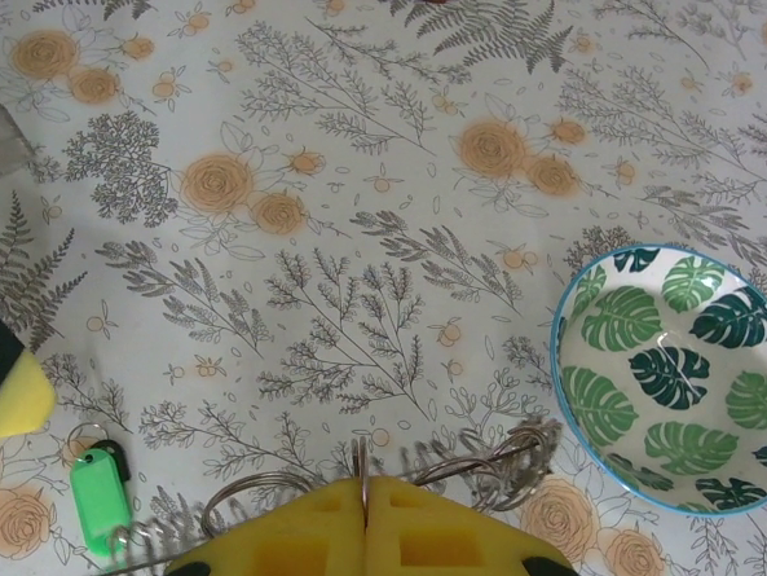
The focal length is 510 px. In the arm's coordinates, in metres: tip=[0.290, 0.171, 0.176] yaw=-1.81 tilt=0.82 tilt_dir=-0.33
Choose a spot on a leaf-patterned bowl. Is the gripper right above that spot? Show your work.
Leaf-patterned bowl: pixel (665, 376)
Going straight down, the gripper lands at: (332, 507)
Error right in the picture ≈ 0.178 m
Error up in the picture ≈ 0.062 m
Picture right, in the arm's axes = (cos(yaw), sin(yaw)) = (cos(-1.81), sin(-1.81)) = (-0.237, -0.972)
Picture up, in the arm's axes = (-sin(yaw), cos(yaw)) = (0.972, -0.237)
Move = error right * picture right + error up * picture up = 0.178 * (-0.237, -0.972) + 0.062 * (0.972, -0.237) = (0.018, -0.188) m
Target = tip + move = (0.290, 0.171) + (0.018, -0.188) = (0.308, -0.017) m
Distance to move = sqrt(0.018^2 + (-0.188)^2) = 0.189 m
Lined up (within 0.02 m)? 0.189 >= 0.02, so no
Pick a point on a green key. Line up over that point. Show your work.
Green key: pixel (102, 486)
Going straight down, the gripper lands at: (332, 507)
Error right in the picture ≈ -0.108 m
Error up in the picture ≈ 0.011 m
Picture right, in the arm's axes = (cos(yaw), sin(yaw)) = (cos(-1.81), sin(-1.81)) = (-0.237, -0.972)
Picture up, in the arm's axes = (-sin(yaw), cos(yaw)) = (0.972, -0.237)
Move = error right * picture right + error up * picture up = -0.108 * (-0.237, -0.972) + 0.011 * (0.972, -0.237) = (0.036, 0.102) m
Target = tip + move = (0.290, 0.171) + (0.036, 0.102) = (0.326, 0.273) m
Distance to move = sqrt(0.036^2 + 0.102^2) = 0.108 m
Lined up before moving (within 0.02 m)? 0.108 >= 0.02, so no
